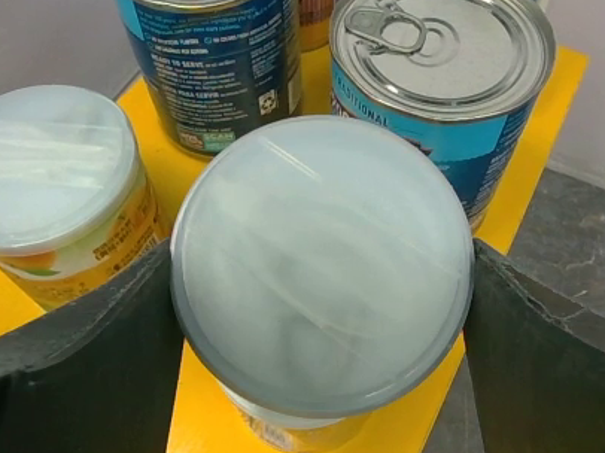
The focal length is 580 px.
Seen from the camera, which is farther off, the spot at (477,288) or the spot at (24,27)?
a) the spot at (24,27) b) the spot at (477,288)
a
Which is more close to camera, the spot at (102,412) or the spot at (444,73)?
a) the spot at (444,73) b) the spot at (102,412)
b
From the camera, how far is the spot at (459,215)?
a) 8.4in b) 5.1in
b
